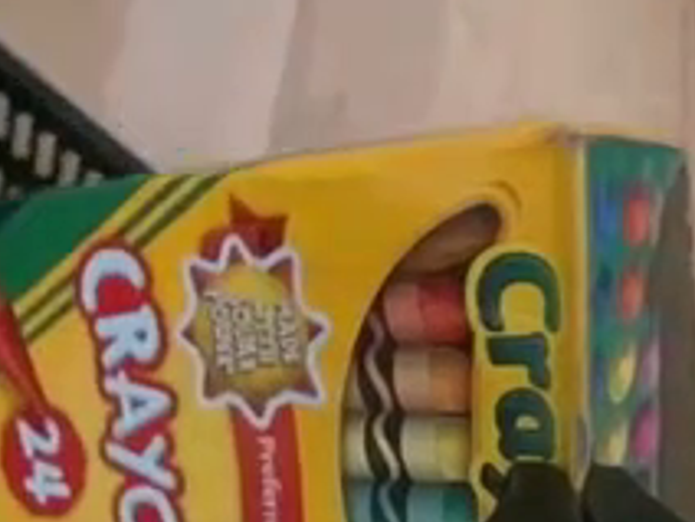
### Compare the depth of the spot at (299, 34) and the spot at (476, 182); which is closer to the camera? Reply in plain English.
Depth-wise, of the spot at (299, 34) and the spot at (476, 182), the nearer is the spot at (476, 182).

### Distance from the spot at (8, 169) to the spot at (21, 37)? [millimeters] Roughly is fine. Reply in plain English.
Measured in 3D, the distance from the spot at (21, 37) to the spot at (8, 169) is 63 mm.

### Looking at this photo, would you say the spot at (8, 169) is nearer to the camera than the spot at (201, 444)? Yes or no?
No

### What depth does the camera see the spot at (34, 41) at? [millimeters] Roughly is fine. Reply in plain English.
The photo places the spot at (34, 41) at a depth of 308 mm.

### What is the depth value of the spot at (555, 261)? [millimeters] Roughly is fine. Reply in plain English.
From the look of it, the spot at (555, 261) is 113 mm from the camera.

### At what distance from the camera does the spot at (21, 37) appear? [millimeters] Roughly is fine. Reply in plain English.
Along the camera's viewing axis, the spot at (21, 37) is 308 mm out.

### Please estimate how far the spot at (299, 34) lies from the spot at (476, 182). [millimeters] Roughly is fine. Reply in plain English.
The estimated distance from the spot at (476, 182) to the spot at (299, 34) is 218 mm.

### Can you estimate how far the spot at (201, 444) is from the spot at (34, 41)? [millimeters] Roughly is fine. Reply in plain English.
The spot at (201, 444) lies at a distance from the spot at (34, 41) of about 197 mm.

